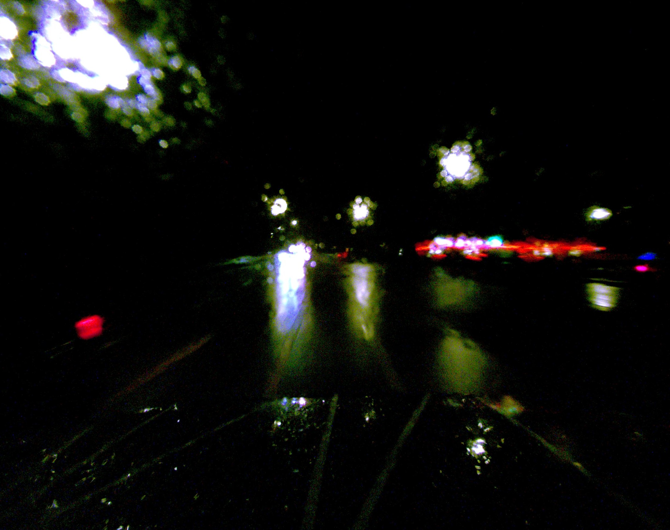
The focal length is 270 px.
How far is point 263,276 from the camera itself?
64.4 feet

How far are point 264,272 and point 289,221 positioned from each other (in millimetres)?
44894

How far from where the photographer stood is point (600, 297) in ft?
32.1

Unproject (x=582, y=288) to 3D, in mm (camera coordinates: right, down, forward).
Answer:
(11064, 1046, 12286)

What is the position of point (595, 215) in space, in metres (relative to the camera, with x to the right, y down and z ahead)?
(14.84, -2.79, 15.50)

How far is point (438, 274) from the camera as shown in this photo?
20.2 m

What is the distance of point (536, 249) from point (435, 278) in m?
42.6

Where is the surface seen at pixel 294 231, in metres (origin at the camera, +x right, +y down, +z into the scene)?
(-9.24, -7.53, 60.82)

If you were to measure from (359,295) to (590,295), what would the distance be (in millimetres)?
8542

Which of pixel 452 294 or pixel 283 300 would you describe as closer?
pixel 283 300

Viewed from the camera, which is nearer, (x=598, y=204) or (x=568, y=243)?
(x=598, y=204)

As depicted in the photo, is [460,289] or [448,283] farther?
[448,283]

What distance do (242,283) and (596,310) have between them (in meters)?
14.9

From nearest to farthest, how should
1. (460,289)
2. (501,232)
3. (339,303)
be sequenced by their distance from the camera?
(339,303), (460,289), (501,232)

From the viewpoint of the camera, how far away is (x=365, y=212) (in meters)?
47.5

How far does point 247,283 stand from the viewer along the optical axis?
605 inches

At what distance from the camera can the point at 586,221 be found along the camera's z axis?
1629 cm

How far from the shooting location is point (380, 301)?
931 centimetres

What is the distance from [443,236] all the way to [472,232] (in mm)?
4277

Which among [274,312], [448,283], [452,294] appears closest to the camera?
[274,312]

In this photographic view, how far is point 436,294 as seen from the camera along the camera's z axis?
35.5 feet

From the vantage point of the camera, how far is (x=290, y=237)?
242ft

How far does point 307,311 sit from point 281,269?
62.2ft
